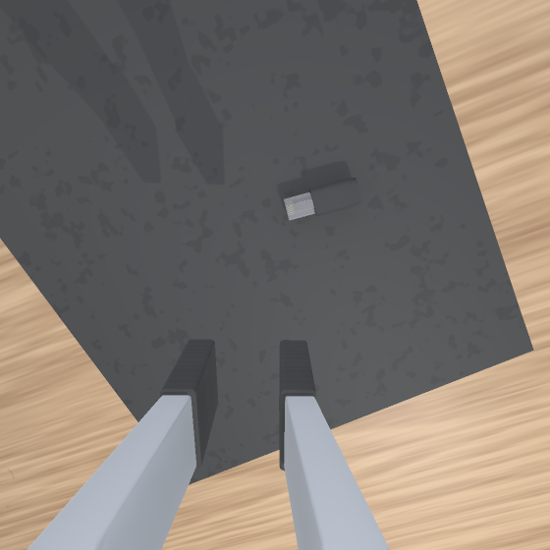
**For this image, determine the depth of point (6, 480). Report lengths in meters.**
It's 0.26 meters away.

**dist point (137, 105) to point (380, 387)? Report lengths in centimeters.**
Straight line: 23 centimeters.

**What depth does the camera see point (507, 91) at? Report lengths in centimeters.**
I'd estimate 17 centimeters.

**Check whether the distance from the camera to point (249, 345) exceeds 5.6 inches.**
yes

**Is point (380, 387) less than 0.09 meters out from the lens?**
no

